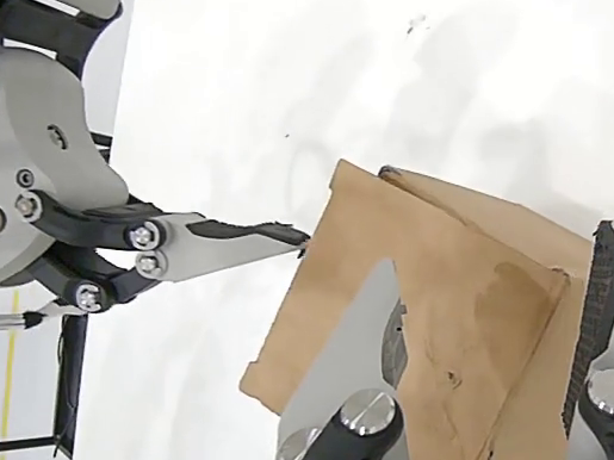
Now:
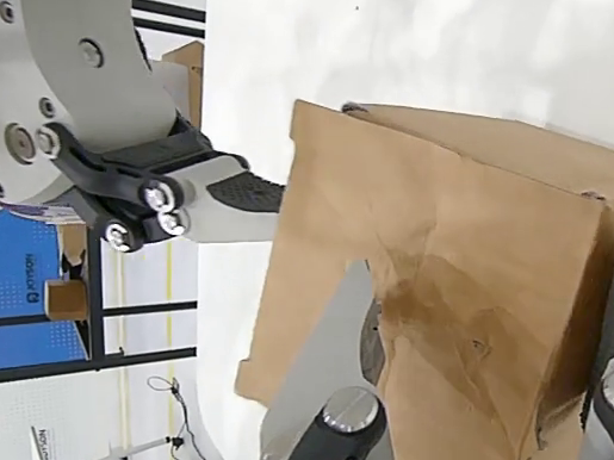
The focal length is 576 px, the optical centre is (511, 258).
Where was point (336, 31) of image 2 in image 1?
[264, 155]
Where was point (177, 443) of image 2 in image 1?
out of view
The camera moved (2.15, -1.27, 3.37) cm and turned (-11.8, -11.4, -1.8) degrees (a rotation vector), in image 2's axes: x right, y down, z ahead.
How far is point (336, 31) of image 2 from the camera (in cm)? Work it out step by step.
Match in image 1: (264, 155)
Lens distortion: small
Without the rotation = (264, 155) rotated by (11.8, 11.4, 1.8) degrees = (386, 31)
Disparity in x = 386 - 336 = 50 px
Pixels from centre = 386 - 511 = -125 px
Depth = (focal length * move right - pixels from centre * move ahead) / disparity = (576 * 2.15 - (-125) * 3.37) / 50 = (1238.4 - (-421.25)) / 50 = 1659.65 / 50 = 33.2 cm
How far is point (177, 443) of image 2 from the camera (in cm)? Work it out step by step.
Match in image 1: out of view, so can't triangulate
Depth ≈ 249.8 cm
